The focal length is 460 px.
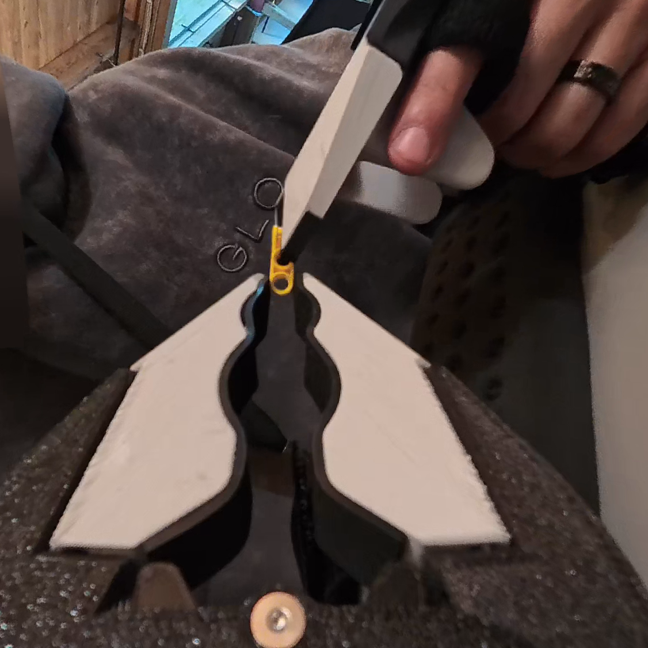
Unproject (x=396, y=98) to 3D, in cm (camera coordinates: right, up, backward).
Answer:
(2.2, 7.3, -15.2)

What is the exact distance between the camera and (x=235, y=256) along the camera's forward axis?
31.9 cm

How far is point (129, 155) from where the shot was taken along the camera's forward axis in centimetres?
30.9

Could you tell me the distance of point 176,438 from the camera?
77mm

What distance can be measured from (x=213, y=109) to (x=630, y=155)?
0.255 meters

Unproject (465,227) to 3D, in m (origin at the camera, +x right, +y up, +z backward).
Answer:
(0.085, 0.060, -0.295)

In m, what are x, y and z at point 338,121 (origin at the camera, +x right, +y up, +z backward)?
(0.003, 0.062, -0.142)

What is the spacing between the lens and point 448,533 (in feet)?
0.218

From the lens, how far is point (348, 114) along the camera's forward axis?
0.141m

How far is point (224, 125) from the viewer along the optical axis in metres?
0.317

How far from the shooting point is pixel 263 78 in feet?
1.065

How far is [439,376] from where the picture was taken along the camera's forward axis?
0.095 m

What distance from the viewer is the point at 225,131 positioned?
31.5 cm
